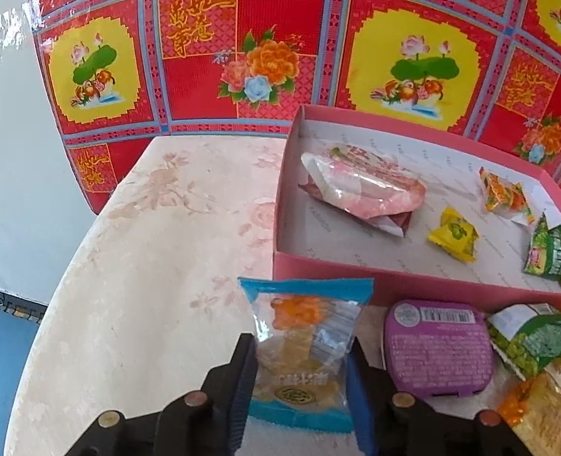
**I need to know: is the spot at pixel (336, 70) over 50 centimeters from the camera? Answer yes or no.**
no

